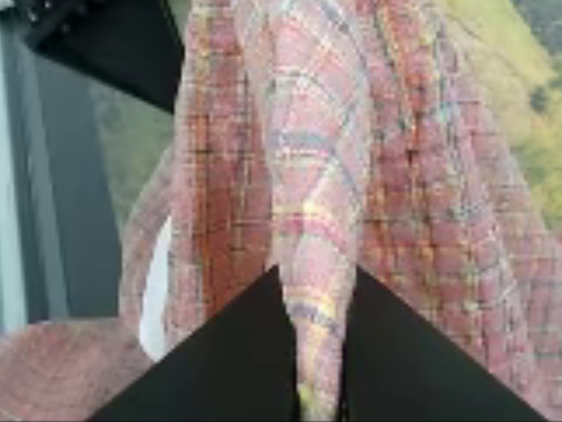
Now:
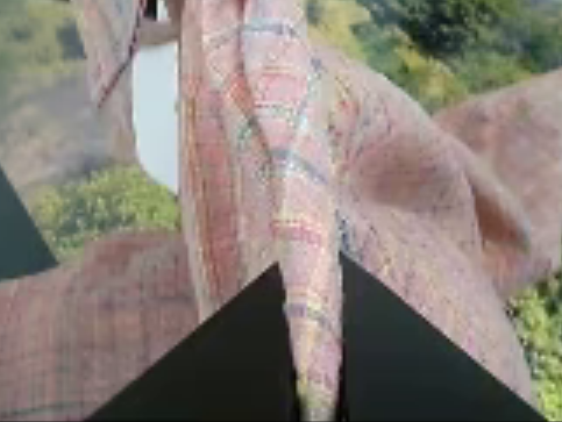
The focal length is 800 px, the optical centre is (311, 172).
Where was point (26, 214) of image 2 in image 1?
[114, 245]
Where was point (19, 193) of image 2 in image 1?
[114, 223]
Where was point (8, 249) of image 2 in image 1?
[87, 277]
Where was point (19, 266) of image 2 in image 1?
[90, 297]
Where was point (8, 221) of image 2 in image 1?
[96, 249]
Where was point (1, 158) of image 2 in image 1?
[110, 185]
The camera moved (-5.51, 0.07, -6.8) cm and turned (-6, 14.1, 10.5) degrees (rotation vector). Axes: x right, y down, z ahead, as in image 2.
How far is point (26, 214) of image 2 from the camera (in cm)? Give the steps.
Match in image 1: (114, 245)
Lens distortion: small
Without the rotation = (114, 245) rotated by (6, -14.1, -10.5) degrees = (-99, 221)
Shift in x = -99 − 26 = -125 px
Pixels from centre = -99 − 311 = -410 px
Depth = (focal length × move right − pixels from centre × move ahead) / shift = (800 × (-5.51) − (-410) × (-6.8)) / (-125) = (-4408 − 2788) / (-125) = -7196 / (-125) = 57.6 cm
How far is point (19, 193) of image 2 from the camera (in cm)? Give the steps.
Match in image 1: (114, 223)
Lens distortion: small
Without the rotation = (114, 223) rotated by (6, -14.1, -10.5) degrees = (-105, 198)
Shift in x = -105 − 19 = -124 px
Pixels from centre = -105 − 311 = -416 px
Depth = (focal length × move right − pixels from centre × move ahead) / shift = (800 × (-5.51) − (-416) × (-6.8)) / (-124) = (-4408 − 2828.8) / (-124) = -7236.8 / (-124) = 58.4 cm
